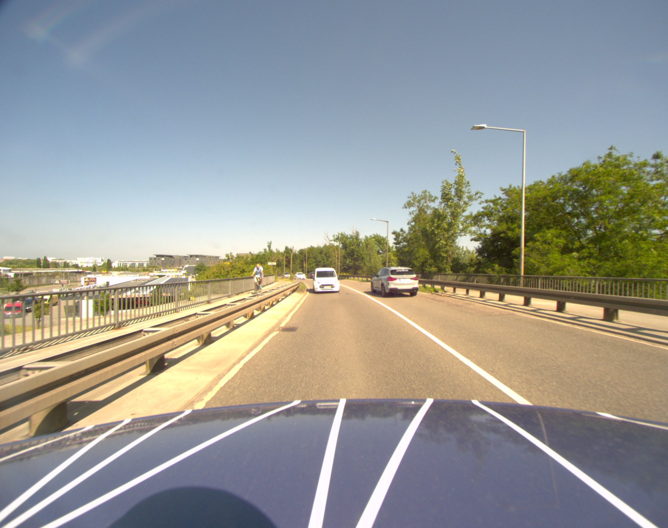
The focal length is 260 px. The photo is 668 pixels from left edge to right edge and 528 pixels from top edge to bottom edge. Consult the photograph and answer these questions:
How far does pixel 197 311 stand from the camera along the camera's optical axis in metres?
9.95

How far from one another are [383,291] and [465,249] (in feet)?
196

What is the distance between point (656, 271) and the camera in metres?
10.1

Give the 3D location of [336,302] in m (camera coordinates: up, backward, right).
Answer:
(-1.98, -13.04, 0.16)

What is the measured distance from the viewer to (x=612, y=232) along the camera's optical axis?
1196 centimetres

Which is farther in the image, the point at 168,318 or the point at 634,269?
the point at 634,269

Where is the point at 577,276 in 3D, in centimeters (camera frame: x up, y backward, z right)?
(-54, -1098, 1085)

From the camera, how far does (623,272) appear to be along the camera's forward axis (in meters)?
11.9

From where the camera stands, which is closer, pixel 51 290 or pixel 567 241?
pixel 567 241

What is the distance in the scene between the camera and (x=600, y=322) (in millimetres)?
6445

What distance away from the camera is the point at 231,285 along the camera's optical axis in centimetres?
1350

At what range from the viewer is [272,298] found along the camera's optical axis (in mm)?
9085

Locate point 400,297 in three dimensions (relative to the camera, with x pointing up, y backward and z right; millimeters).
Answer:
(-1648, -12451, 3274)

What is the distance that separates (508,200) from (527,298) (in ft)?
70.4

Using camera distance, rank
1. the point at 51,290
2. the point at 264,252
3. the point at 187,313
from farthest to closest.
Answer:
the point at 51,290, the point at 264,252, the point at 187,313

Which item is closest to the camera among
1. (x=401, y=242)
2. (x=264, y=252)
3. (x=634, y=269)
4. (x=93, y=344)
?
(x=93, y=344)

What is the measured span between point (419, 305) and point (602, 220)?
35.2 ft

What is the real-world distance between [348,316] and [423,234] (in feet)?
54.7

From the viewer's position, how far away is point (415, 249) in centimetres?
2630

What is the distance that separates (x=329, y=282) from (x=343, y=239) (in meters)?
24.0

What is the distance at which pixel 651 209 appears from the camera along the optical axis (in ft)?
41.6

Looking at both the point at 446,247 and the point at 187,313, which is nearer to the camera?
the point at 187,313

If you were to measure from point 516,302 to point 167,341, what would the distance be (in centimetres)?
1206
